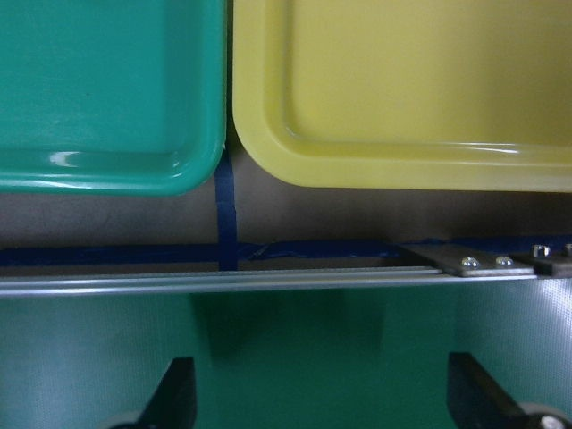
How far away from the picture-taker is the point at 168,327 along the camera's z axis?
0.512ft

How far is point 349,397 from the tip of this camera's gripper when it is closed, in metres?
0.020

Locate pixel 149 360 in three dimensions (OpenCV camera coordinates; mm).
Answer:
(-52, 55, 157)

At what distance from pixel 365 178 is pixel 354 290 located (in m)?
0.058

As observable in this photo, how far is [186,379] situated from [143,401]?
39mm

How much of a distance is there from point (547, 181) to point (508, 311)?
75 mm

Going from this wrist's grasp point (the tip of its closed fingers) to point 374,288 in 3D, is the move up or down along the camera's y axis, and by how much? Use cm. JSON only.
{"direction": "up", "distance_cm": 2.9}

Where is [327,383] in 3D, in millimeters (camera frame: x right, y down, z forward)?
(16, 66, 163)

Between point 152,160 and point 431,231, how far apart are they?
15.4 centimetres

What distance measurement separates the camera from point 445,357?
0.165 m

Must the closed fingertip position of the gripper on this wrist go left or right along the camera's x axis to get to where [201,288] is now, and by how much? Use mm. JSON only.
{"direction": "left", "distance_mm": 44}

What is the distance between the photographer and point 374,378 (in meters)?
0.164

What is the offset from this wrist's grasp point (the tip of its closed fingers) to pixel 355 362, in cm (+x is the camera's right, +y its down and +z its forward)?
(1.5, 0.0, 0.2)

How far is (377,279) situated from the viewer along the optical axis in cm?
16.0

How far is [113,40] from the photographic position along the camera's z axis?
0.673 feet

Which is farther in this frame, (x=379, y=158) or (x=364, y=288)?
(x=379, y=158)

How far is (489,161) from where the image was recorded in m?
0.201

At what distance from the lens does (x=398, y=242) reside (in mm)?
230

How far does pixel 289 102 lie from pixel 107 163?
96 mm

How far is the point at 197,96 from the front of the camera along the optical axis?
198mm

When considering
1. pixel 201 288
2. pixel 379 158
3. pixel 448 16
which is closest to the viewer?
pixel 201 288

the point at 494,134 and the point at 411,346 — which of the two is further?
the point at 494,134

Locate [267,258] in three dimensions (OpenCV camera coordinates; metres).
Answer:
(-0.011, 0.024, 0.224)

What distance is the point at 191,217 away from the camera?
0.720ft

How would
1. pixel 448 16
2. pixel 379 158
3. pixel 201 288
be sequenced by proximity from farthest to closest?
1. pixel 448 16
2. pixel 379 158
3. pixel 201 288

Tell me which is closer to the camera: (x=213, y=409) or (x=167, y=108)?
(x=213, y=409)
